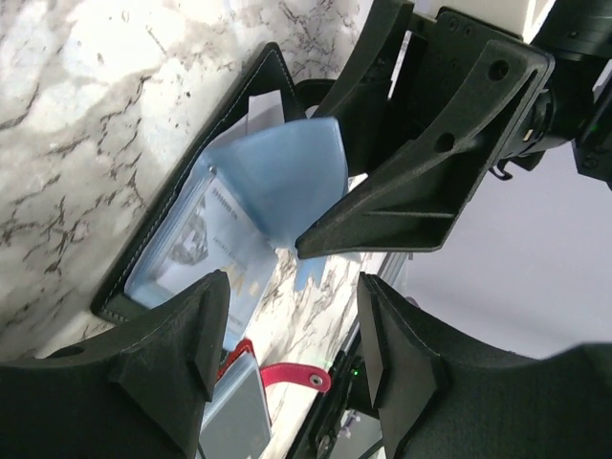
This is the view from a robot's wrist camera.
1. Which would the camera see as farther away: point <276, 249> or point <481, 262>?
Point <481, 262>
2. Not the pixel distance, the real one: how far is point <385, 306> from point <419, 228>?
Approximately 103 mm
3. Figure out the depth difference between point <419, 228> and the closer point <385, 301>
Approximately 90 mm
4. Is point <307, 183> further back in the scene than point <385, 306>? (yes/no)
Yes
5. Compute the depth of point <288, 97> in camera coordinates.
Approximately 224 mm
